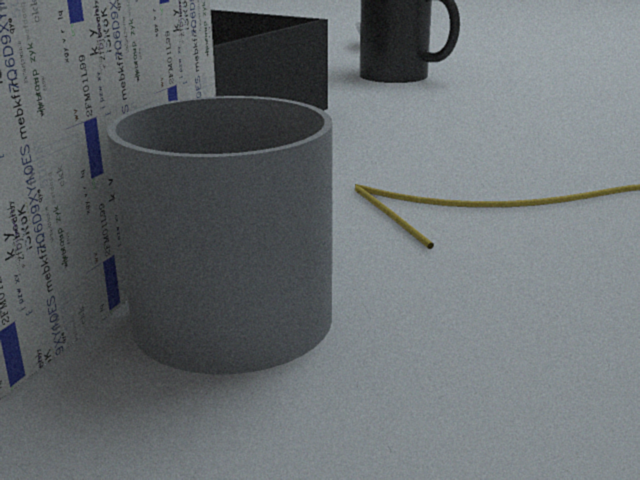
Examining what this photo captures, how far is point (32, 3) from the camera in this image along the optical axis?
261mm

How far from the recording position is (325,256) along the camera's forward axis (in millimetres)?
299

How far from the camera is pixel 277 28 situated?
2.119ft

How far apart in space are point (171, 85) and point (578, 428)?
226 mm

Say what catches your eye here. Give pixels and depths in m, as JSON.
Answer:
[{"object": "mug", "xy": [225, 230], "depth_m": 0.265}]

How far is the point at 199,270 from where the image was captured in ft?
0.89

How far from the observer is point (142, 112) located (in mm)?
311

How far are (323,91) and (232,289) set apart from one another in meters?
0.39

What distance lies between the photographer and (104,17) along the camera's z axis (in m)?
0.30

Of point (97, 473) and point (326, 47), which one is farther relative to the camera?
point (326, 47)

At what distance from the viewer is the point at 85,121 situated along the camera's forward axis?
0.971 feet

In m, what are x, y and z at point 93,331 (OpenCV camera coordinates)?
(-0.095, 0.038, 0.319)

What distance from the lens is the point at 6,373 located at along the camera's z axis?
0.903 ft

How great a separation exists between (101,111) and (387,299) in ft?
0.48

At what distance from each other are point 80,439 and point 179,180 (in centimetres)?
9.3

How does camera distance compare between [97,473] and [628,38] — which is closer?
[97,473]

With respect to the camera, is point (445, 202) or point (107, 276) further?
point (445, 202)

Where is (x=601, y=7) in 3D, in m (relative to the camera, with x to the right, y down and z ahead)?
(0.460, -0.380, 1.240)
